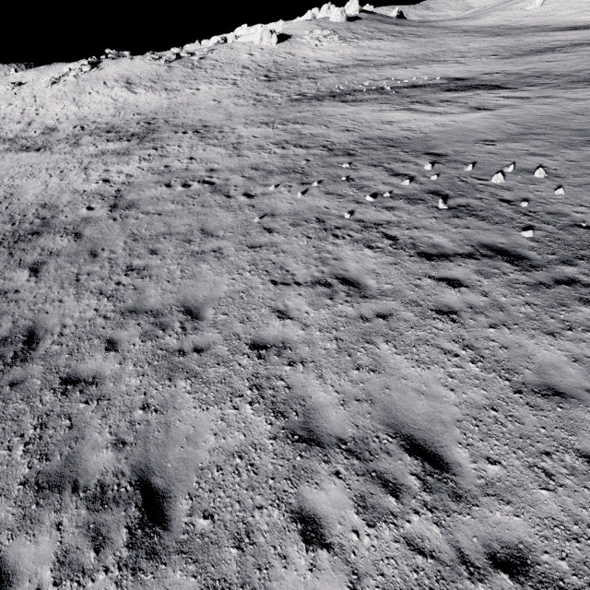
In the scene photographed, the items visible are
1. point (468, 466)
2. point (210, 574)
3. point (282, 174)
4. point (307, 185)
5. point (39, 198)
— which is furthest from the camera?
point (39, 198)

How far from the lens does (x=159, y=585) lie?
12.0 feet

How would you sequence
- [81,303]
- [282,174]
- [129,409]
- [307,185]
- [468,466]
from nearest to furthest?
[468,466] → [129,409] → [81,303] → [307,185] → [282,174]

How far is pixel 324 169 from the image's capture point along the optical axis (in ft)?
45.2

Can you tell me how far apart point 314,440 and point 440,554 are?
2022 millimetres

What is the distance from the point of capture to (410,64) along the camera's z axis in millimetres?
35344

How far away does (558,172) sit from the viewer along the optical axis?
34.7 ft

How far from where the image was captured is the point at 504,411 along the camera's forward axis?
15.3 feet

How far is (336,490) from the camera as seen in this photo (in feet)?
13.7

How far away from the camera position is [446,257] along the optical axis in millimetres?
7781

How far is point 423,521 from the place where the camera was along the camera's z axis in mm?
3807

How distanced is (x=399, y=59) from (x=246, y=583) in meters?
51.3

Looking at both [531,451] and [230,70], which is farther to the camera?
[230,70]

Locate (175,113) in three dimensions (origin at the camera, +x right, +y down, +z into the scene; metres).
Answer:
(-11.89, -18.05, 29.39)

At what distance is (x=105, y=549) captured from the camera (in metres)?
4.00

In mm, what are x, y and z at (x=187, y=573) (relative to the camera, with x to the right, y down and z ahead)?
(-1354, 3515, 3719)

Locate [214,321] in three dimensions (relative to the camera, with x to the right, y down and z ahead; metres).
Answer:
(-1.95, 0.64, 7.15)

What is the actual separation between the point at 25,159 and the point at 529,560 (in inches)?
1350

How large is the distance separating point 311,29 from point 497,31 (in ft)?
102

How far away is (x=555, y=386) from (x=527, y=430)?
1.05 metres

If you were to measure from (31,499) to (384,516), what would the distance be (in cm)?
535

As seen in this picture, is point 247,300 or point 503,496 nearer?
point 503,496
